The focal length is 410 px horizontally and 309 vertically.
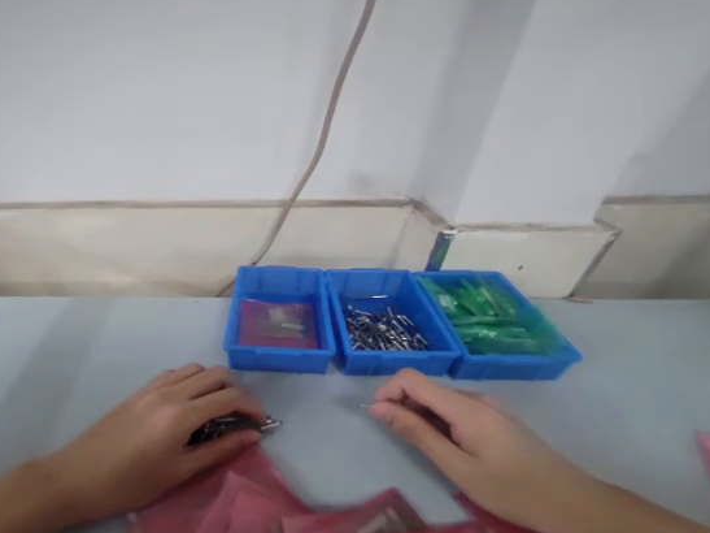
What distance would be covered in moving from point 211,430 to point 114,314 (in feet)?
0.658

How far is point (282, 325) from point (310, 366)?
73mm

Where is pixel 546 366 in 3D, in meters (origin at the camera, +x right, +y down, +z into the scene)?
(0.157, 0.112, 0.430)

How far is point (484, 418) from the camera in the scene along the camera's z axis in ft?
1.009

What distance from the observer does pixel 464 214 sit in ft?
1.537

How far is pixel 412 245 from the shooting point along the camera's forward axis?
57.6cm

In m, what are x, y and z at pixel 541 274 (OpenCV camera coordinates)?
(0.204, 0.007, 0.546)

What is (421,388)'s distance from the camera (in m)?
0.328

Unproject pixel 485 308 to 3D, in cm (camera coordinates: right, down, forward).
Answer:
(12.5, 5.3, 47.7)

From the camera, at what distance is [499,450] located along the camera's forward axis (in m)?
0.303

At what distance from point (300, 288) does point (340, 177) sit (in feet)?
0.586

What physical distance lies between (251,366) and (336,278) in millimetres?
159

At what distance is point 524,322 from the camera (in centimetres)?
45.3

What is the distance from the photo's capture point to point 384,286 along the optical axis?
51.6 centimetres

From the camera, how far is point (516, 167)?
0.435 m

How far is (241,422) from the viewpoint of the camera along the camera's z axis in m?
0.341
